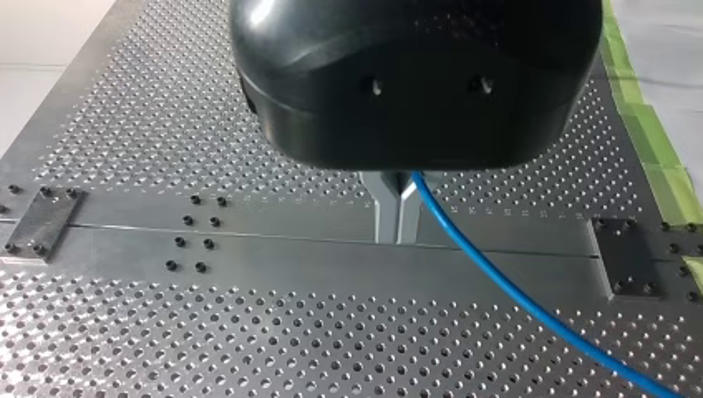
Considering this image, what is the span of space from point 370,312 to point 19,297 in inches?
13.57

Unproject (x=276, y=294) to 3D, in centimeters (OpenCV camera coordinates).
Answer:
(-8.1, 7.9, 50.1)

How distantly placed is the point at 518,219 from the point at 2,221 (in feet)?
1.873

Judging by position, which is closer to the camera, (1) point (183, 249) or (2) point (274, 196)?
(1) point (183, 249)

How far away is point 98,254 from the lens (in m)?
0.528

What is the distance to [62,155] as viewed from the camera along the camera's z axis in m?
0.622

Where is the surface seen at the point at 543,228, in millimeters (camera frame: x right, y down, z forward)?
(206, 15, 559)

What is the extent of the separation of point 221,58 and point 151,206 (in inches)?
11.55

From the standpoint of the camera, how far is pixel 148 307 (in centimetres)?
49.1

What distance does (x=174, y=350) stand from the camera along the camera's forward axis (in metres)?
0.463

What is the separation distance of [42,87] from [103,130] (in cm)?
15.5

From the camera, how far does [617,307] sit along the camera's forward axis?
497 mm

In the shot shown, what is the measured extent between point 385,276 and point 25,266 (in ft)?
1.211

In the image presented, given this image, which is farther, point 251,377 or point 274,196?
point 274,196

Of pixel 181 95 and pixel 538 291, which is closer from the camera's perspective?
pixel 538 291

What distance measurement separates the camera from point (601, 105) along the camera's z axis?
27.44 inches

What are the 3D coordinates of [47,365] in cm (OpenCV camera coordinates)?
(-27.8, 13.5, 45.3)

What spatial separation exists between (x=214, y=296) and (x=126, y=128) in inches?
11.54

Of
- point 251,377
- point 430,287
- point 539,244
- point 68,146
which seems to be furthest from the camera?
point 68,146

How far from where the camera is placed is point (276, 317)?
1.593 ft

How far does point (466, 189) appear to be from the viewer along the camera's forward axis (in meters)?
0.594

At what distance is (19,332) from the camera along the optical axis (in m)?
0.472

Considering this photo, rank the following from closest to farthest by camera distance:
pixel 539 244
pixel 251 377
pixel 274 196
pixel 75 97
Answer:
pixel 251 377
pixel 539 244
pixel 274 196
pixel 75 97
